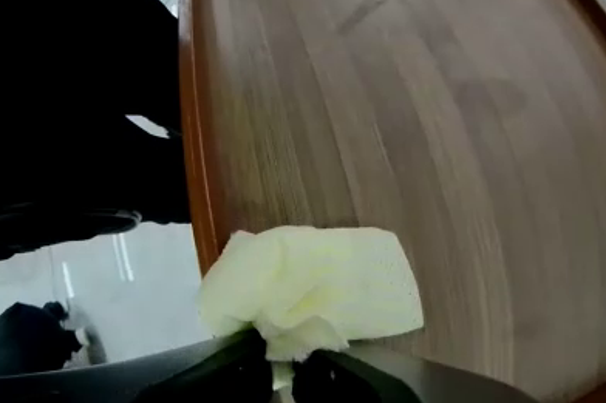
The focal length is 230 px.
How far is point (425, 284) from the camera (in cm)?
9.2
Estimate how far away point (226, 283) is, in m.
0.098
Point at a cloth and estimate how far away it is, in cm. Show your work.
Pixel: (311, 287)
Endpoints: (310, 227), (310, 352)
Size in pixels = 352 - 227 = 125 px
Actual size ≈ 5.3 cm
Distance from the camera = focal length · actual size / size in pixels = 230 · 5.3 / 125 = 9.8 cm
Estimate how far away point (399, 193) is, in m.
0.099
